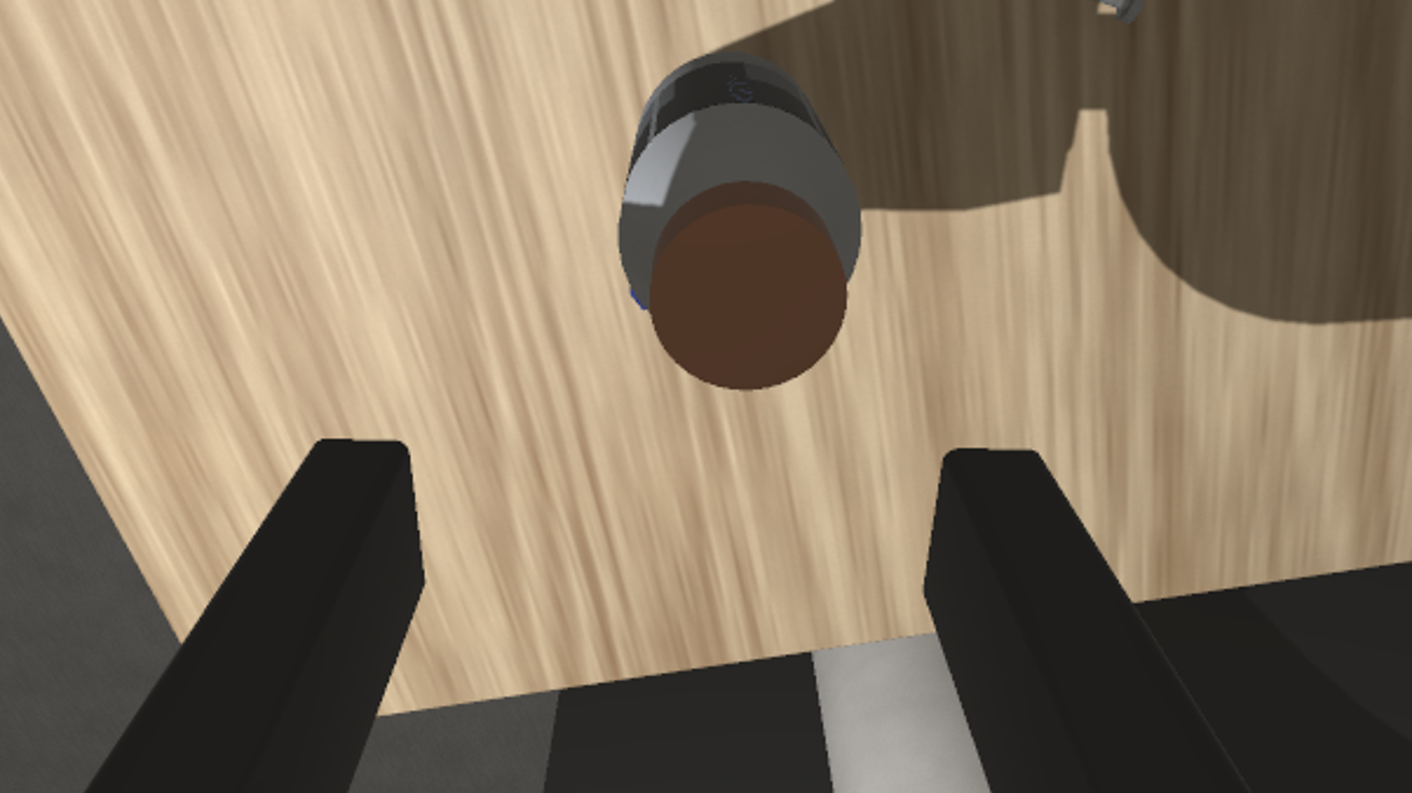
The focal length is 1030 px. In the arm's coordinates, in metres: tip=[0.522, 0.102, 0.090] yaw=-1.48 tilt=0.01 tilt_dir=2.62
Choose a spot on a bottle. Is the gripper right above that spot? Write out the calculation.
Bottle: pixel (737, 224)
Spot straight below the gripper: (678, 334)
Gap right in the picture ~ 0.009 m
Gap up in the picture ~ 0.030 m
Picture right, in the arm's axes = (cos(yaw), sin(yaw)) = (cos(-1.48), sin(-1.48)) = (0.091, -0.996)
Picture up, in the arm's axes = (-sin(yaw), cos(yaw)) = (0.996, 0.091)
Move = gap right * picture right + gap up * picture up = 0.009 * (0.091, -0.996) + 0.030 * (0.996, 0.091) = (0.031, -0.006) m
Goal = tip + move = (0.522, 0.102) + (0.031, -0.006) = (0.553, 0.096) m
Length of the move = sqrt(0.031**2 + (-0.006)**2) = 0.032 m
Lined up (within 0.02 m)? 0.032 >= 0.02, so no
